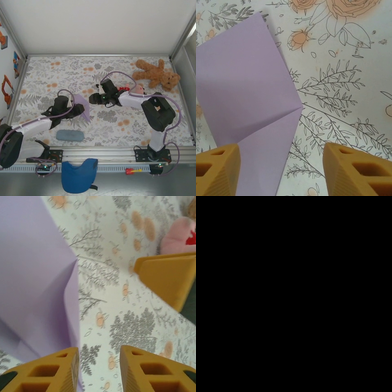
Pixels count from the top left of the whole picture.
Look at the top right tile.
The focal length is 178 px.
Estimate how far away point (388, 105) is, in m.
0.11
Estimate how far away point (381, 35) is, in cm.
11.7
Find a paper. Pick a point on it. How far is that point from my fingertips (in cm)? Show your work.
Where the fingertips would meet: at (281, 152), depth ≈ 9.4 cm
Paper: at (244, 92), depth ≈ 18.4 cm
Ahead = object depth − fingertip depth = 18.4 − 9.4 = 9.0 cm
Right of the fingertips ≈ -3.8 cm
Down from the fingertips ≈ -2.9 cm
Total distance = √(ahead² + right² + down²) = √(9.0² + (-3.8)² + (-2.9)²) = 10.2 cm
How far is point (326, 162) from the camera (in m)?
0.09
